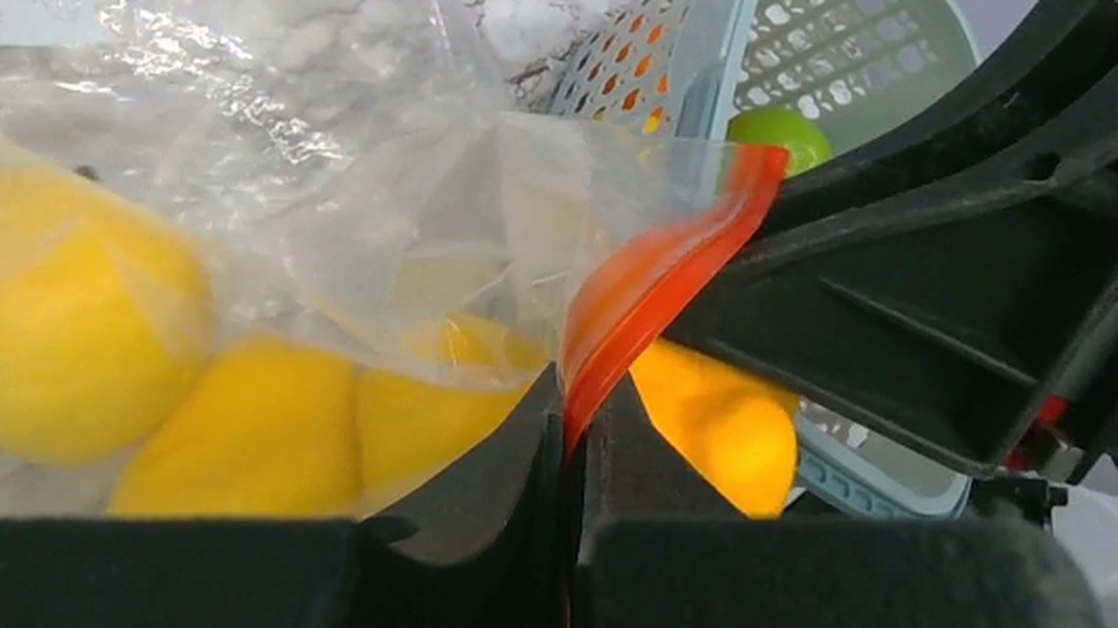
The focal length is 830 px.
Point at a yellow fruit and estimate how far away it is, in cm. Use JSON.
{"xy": [76, 301], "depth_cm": 21.4}
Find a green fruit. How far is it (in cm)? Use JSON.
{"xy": [768, 124], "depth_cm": 46.8}
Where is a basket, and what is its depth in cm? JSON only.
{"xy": [818, 13], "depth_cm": 46.0}
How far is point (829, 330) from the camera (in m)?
0.169
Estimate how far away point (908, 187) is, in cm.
18.5
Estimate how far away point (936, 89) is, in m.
0.469
